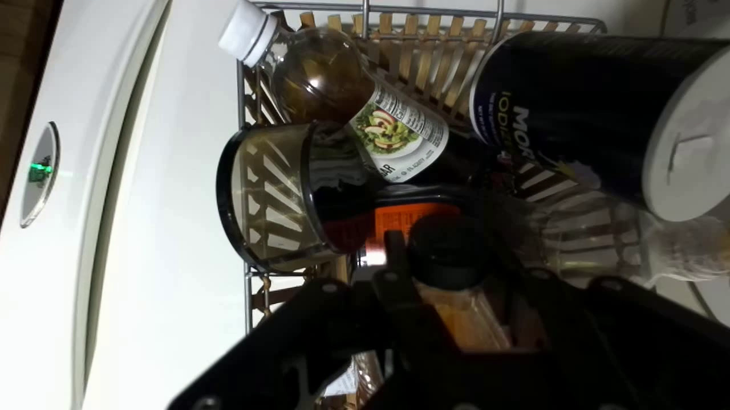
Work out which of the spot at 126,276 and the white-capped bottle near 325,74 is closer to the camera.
the white-capped bottle near 325,74
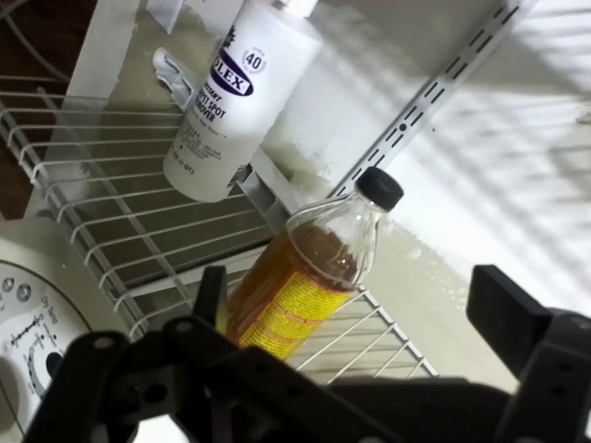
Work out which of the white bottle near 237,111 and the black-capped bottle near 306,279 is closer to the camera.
the black-capped bottle
